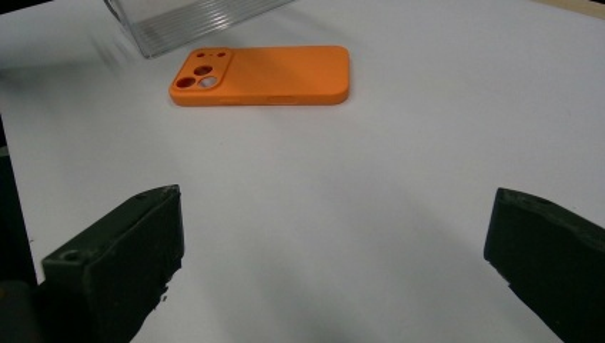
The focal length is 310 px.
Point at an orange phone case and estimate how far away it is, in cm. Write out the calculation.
Pixel: (284, 75)
Opposite edges: (177, 77), (348, 74)
Apparent span = √((348 − 177)² + (77 − 74)²) = 171 px
Physical span ≈ 14.8 cm
Distance = focal length × physical span ÷ apparent span = 310 × 14.8 ÷ 171 = 26.8 cm
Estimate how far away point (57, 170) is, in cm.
23.1
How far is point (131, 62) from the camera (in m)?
0.325
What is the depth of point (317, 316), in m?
0.150
